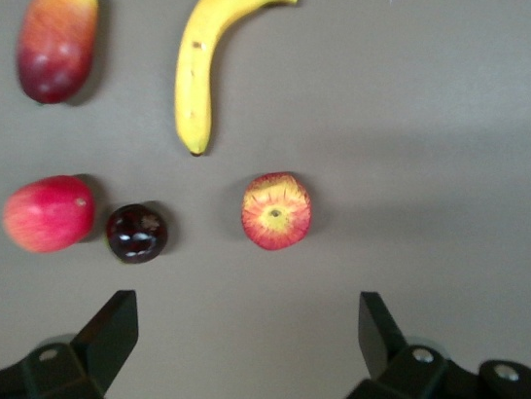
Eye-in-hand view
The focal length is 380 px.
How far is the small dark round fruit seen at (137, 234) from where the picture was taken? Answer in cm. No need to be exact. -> 36 centimetres.
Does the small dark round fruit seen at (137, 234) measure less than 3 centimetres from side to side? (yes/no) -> No.
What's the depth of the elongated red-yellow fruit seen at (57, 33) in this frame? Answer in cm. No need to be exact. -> 35 centimetres.
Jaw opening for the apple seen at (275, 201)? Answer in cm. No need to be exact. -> 6 centimetres.
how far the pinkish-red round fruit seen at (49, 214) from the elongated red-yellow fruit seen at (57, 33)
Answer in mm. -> 168 millimetres.
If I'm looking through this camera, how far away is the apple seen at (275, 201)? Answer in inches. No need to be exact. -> 13 inches.
